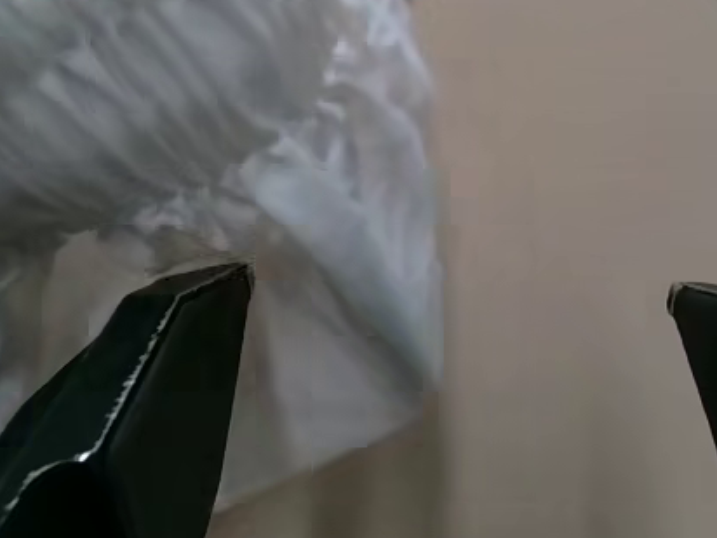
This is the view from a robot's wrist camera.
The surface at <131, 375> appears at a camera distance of 6.6 cm.
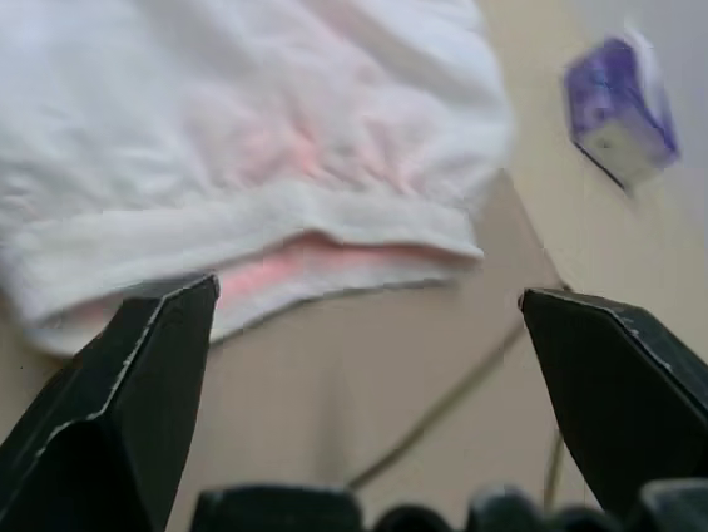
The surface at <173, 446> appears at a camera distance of 7.1 cm.
